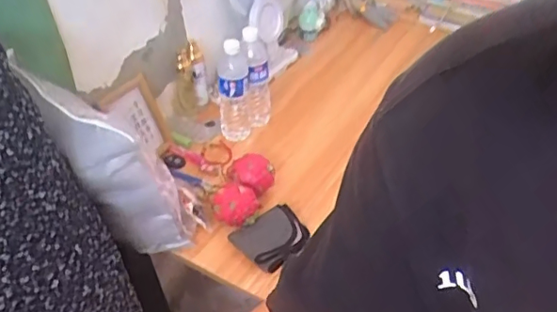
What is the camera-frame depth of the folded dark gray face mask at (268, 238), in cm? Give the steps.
Edge pixels: (247, 257), (297, 216)
Actual size parallel to the image plane ~ 11.6 cm
Apparent size = sqrt((297 - 247)**2 + (257 - 216)**2) = 65 px
Focal length ~ 550 px
Distance = focal length * actual size / apparent size = 550 * 11.6 / 65 = 98.2 cm
